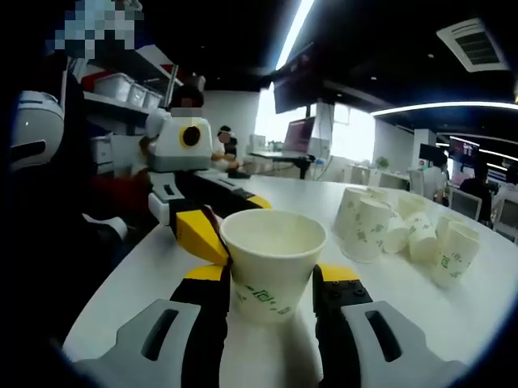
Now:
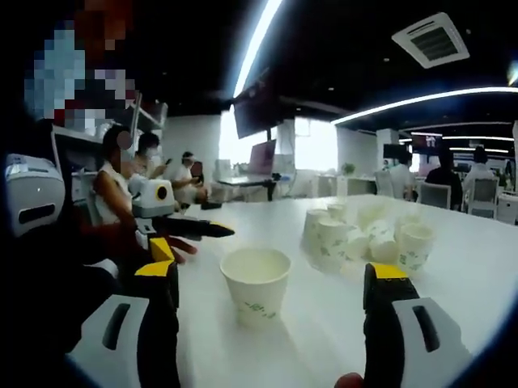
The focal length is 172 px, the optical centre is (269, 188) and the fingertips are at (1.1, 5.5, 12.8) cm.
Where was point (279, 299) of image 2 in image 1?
[301, 286]
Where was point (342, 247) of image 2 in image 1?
[381, 235]
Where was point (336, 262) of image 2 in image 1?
[371, 252]
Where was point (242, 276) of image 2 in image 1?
[258, 249]
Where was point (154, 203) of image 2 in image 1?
[177, 150]
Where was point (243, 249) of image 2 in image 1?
[271, 210]
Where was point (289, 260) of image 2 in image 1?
[324, 233]
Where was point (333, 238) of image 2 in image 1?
[373, 222]
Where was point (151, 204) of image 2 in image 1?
[174, 151]
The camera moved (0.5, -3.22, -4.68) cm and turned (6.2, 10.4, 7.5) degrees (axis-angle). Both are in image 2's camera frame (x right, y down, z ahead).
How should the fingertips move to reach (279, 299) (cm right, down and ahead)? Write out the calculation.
In image 1: (301, 286)
Lens distortion: too large to triangulate
Depth ≈ 14.4 cm
Right of the camera ≈ 1.0 cm
Down from the camera ≈ 11.1 cm
From the fingertips = (right, down, depth) − fingertips = (1.0, 11.1, 14.4) − (1.1, 5.5, 12.8) = (-0.1, 5.6, 1.6) cm
Between the fingers? no
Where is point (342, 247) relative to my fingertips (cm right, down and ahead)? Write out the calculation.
In image 1: (381, 235)
Lens distortion: too large to triangulate
Depth ≈ 26.3 cm
Right of the camera ≈ 12.6 cm
Down from the camera ≈ 10.3 cm
From the fingertips = (right, down, depth) − fingertips = (12.6, 10.3, 26.3) − (1.1, 5.5, 12.8) = (11.5, 4.8, 13.5) cm
Between the fingers? no
